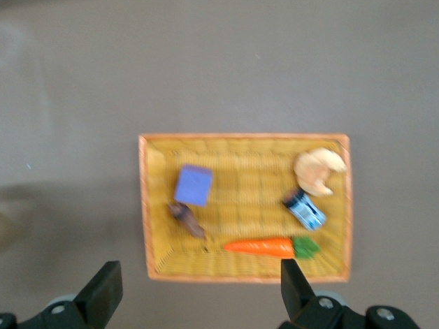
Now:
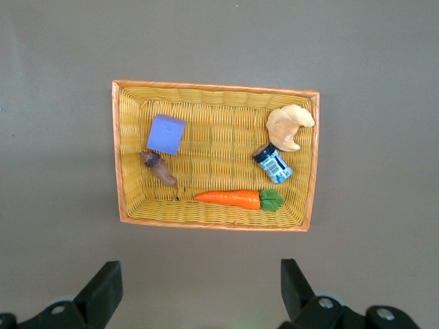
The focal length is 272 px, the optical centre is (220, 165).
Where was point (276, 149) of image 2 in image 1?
[306, 194]
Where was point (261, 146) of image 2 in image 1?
[290, 191]
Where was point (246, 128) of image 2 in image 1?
[273, 174]
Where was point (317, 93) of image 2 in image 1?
[345, 136]
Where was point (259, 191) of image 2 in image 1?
[291, 238]
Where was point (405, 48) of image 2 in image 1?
[429, 85]
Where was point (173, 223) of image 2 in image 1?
[204, 276]
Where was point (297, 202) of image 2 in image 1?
[333, 248]
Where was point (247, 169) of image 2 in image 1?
[276, 215]
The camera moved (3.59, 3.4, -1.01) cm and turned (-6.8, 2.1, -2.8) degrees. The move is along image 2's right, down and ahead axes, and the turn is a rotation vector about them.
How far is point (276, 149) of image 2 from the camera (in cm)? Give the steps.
Same point in image 1: (306, 194)
Lens distortion: small
Corrected for the turn = (306, 194) rotated by (6.8, -2.1, 2.8) degrees = (294, 165)
Disparity in x = 294 − 276 = 18 px
Pixels from centre = 294 − 220 = 74 px
Depth = (focal length × move right − pixels from centre × move ahead) ÷ disparity = (272 × 3.59 − 74 × (-1.01)) ÷ 18 = (976.48 − (-74.74)) ÷ 18 = 1051.22 ÷ 18 = 58.4 cm
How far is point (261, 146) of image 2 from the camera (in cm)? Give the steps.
Same point in image 1: (290, 191)
Lens distortion: small
Corrected for the turn = (290, 191) rotated by (6.8, -2.1, 2.8) degrees = (279, 162)
Disparity in x = 279 − 261 = 18 px
Pixels from centre = 279 − 220 = 59 px
Depth = (focal length × move right − pixels from centre × move ahead) ÷ disparity = (272 × 3.59 − 59 × (-1.01)) ÷ 18 = (976.48 − (-59.59)) ÷ 18 = 1036.07 ÷ 18 = 57.6 cm
